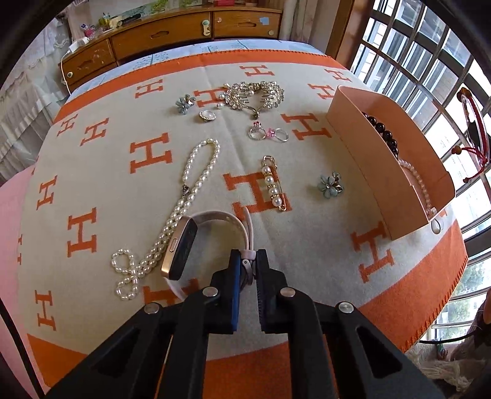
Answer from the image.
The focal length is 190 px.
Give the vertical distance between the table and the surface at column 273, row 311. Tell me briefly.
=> Its height is 0.053 m.
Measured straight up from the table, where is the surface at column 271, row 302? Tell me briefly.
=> Its height is 0.051 m.
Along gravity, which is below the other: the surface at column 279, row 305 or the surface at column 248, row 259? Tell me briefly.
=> It's the surface at column 248, row 259.
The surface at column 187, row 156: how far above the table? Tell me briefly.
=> It's 0.000 m up.
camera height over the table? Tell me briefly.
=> It's 0.135 m up.
